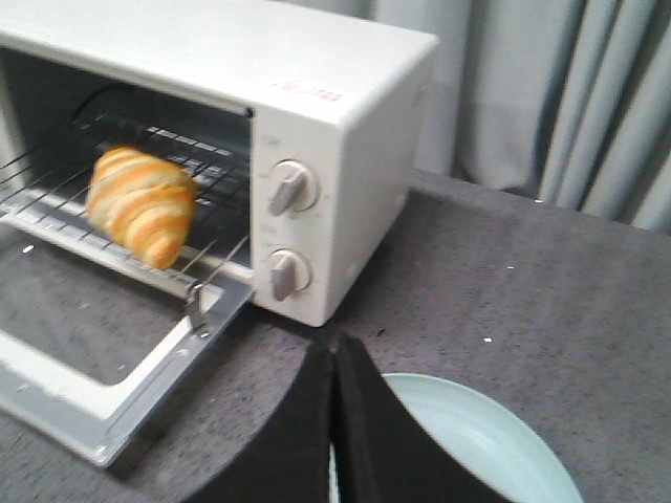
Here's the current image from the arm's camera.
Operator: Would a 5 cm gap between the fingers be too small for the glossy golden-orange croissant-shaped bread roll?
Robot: Yes.
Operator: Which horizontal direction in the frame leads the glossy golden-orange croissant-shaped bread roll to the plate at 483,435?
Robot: Right.
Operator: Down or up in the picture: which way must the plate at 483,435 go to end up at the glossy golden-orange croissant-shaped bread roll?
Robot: Up.
